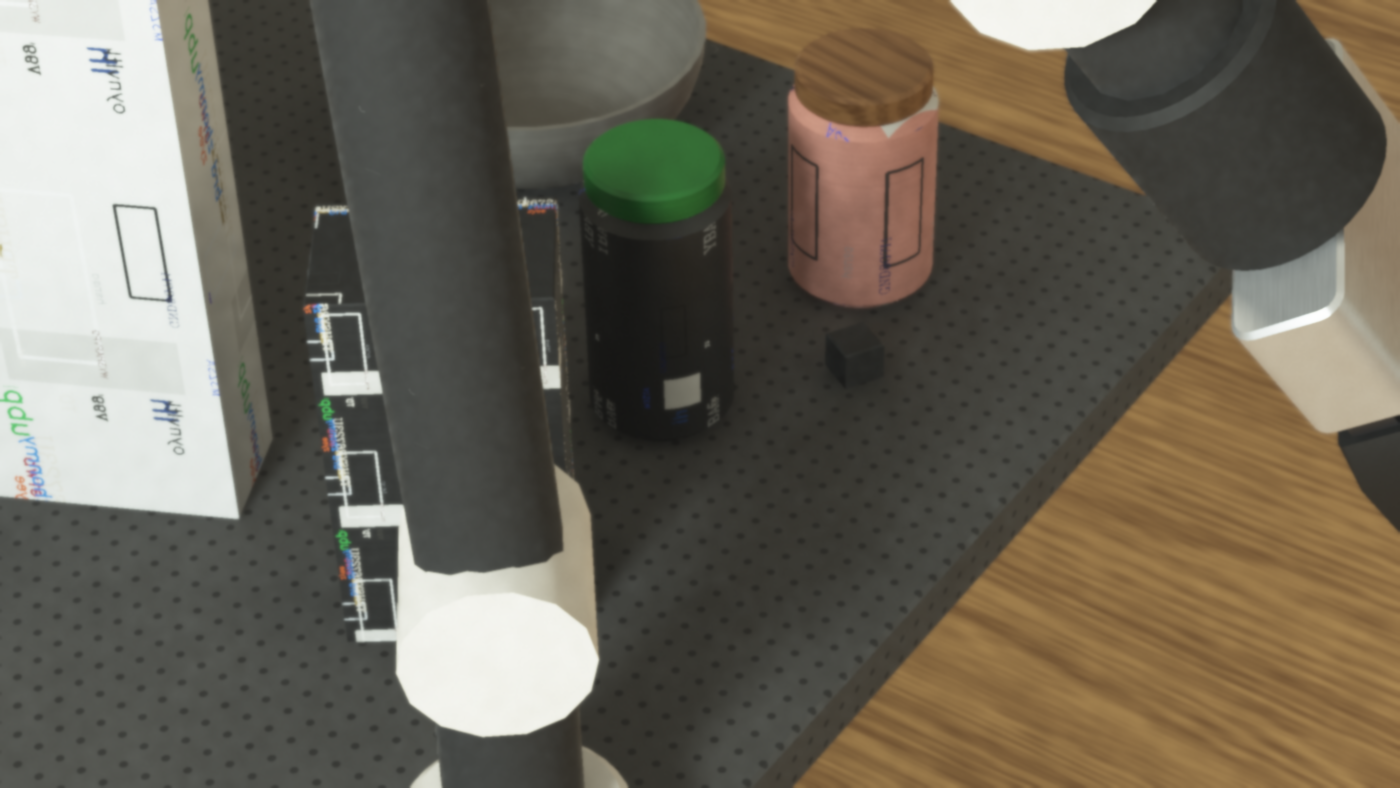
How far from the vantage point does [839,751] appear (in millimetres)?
2415

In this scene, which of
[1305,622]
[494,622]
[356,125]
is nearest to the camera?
[356,125]

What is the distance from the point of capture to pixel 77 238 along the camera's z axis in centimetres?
117.9

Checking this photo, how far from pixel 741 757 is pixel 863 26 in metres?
2.199

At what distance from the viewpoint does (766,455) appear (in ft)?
4.241

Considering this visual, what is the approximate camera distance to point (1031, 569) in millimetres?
2581

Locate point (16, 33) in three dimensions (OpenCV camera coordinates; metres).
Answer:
(-0.262, -0.138, 1.119)

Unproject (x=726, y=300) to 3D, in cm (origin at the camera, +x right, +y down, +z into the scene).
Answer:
(1.2, -4.1, 126.8)

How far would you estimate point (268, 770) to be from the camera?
1.151 metres

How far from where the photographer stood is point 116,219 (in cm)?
117.0

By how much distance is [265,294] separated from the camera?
4.561ft

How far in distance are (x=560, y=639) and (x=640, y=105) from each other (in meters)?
0.468

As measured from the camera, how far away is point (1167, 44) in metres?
0.824

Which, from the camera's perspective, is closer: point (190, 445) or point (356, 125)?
point (356, 125)

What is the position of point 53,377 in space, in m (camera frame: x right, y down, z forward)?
(-0.273, -0.007, 1.230)

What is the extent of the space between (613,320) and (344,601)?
0.172 metres

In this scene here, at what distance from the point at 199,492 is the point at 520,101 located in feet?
1.107

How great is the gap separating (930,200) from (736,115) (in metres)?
0.181

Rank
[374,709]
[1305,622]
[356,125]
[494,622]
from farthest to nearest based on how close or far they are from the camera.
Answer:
[1305,622] → [374,709] → [494,622] → [356,125]

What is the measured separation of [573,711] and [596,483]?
253 millimetres

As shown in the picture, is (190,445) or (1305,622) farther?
(1305,622)

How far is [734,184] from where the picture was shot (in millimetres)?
1453

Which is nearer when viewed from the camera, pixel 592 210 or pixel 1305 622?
pixel 592 210
